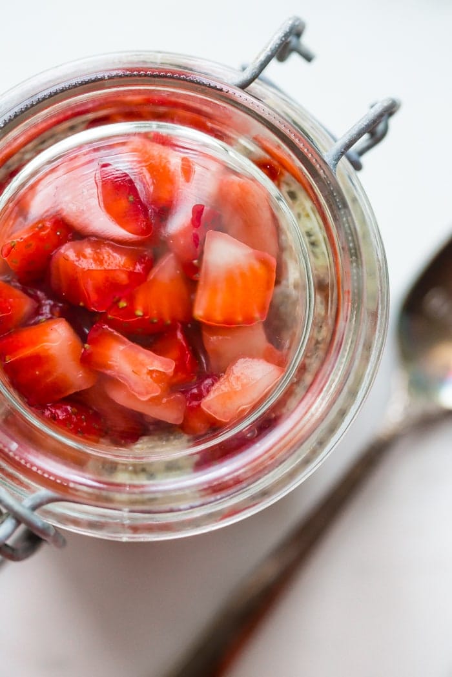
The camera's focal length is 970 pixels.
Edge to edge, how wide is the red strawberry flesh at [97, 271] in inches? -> It measures about 0.5 in.
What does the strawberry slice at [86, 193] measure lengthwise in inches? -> 0.9 in, roughly.
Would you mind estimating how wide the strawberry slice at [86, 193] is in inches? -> Maybe 0.6 in.
